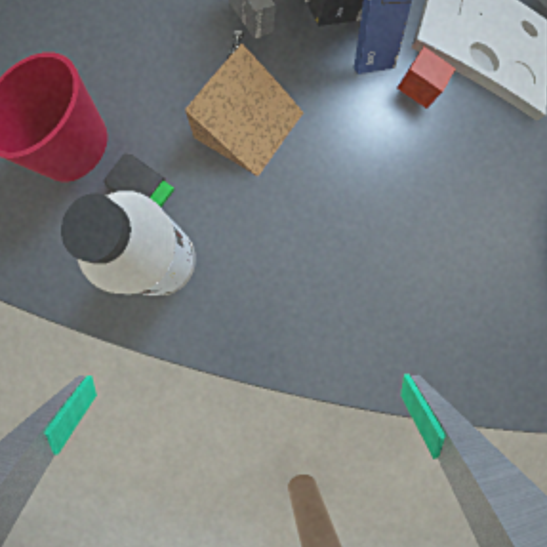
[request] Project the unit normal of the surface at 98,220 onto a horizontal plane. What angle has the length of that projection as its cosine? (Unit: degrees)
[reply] 90°.
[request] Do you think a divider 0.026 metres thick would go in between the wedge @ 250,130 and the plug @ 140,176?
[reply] Yes.
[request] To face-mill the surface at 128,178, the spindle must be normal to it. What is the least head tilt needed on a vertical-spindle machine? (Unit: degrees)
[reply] 0°.
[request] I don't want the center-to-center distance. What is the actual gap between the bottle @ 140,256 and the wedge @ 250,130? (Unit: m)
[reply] 0.069 metres.
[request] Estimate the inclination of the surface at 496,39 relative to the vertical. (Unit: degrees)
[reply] 89°.
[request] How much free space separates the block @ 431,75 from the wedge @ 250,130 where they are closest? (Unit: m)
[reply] 0.095 metres.
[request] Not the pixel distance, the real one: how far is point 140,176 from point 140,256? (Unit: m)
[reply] 0.130 metres.
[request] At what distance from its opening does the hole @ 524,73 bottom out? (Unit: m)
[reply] 0.004 metres.
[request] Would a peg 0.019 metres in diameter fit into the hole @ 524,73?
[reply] Yes.
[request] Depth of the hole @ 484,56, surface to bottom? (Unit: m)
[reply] 0.012 metres.
